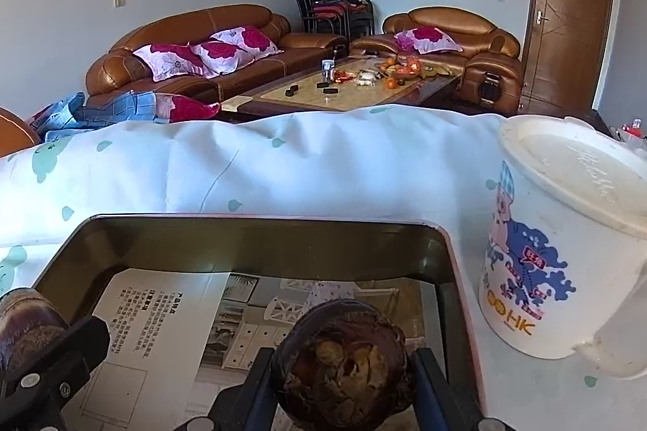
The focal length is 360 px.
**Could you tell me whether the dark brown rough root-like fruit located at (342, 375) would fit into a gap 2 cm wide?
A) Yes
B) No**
B

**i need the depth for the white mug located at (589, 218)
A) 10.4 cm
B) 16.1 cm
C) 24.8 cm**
A

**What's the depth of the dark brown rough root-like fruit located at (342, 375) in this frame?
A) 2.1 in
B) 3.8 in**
B

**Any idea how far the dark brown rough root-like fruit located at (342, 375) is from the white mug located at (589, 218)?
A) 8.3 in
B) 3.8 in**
B

